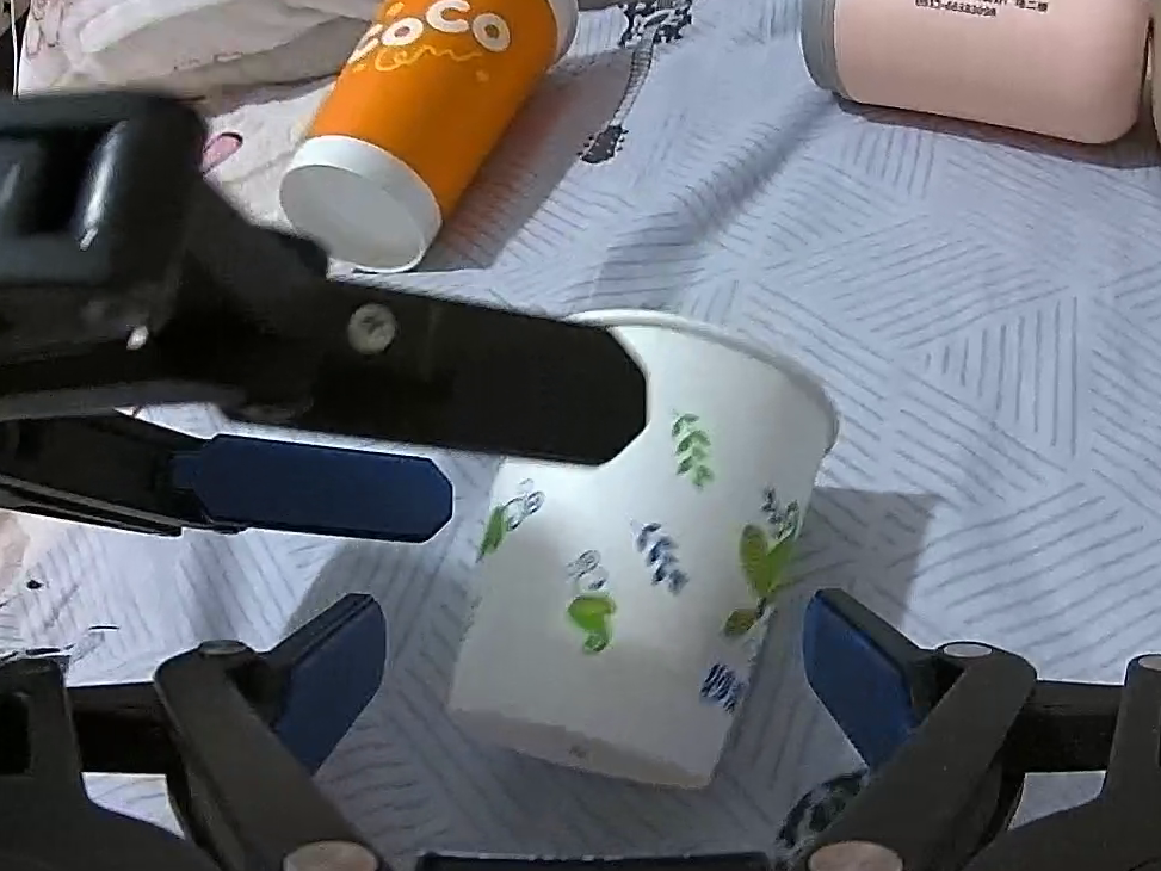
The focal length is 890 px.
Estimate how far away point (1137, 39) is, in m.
0.213
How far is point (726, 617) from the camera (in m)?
0.136
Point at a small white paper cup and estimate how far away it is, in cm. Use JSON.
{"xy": [627, 584], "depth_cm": 13.3}
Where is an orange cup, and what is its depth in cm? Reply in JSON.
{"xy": [481, 13], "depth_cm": 31.0}
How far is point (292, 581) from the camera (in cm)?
23.8
